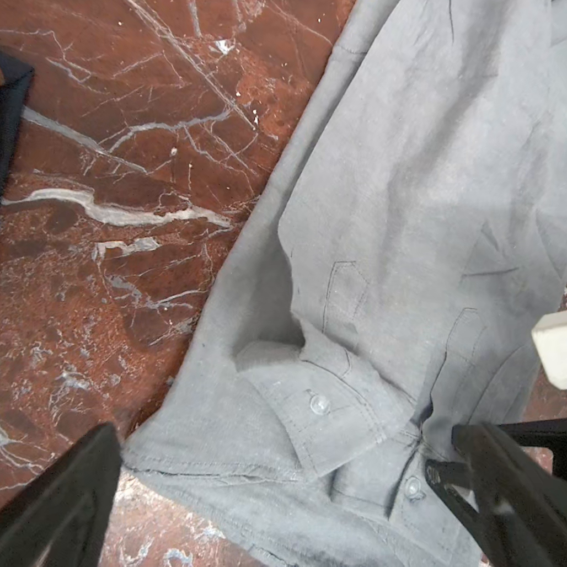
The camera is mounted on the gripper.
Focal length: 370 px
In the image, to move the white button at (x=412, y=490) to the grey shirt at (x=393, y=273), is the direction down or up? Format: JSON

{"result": "up"}

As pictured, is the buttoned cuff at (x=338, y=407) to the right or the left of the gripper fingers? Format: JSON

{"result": "right"}

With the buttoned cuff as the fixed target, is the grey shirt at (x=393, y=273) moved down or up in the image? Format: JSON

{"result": "down"}

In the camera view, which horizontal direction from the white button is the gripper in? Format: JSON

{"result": "left"}

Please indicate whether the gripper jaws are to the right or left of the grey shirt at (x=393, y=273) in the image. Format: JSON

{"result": "left"}

